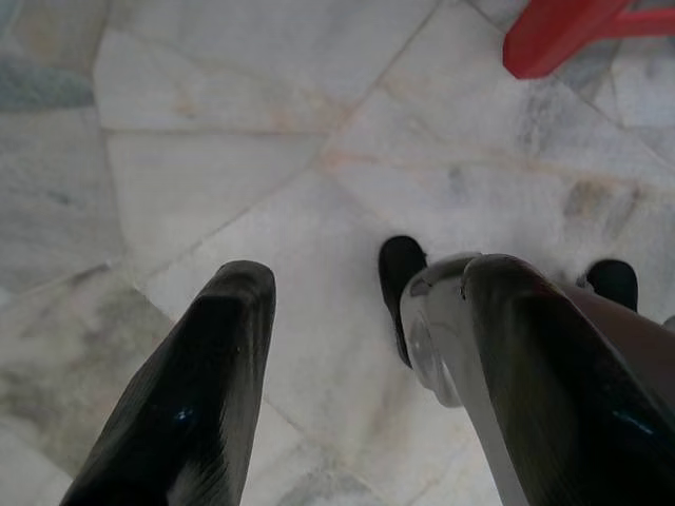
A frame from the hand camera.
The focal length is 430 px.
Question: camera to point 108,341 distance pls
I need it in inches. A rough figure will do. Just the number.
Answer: 26

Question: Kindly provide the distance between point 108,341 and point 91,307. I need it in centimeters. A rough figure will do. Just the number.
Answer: 6

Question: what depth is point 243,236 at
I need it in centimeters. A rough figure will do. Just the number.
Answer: 64

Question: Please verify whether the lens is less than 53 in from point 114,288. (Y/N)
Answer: Y

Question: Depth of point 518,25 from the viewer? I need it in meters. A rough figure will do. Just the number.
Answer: 0.57

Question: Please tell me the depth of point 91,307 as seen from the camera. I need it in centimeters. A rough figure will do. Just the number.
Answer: 66

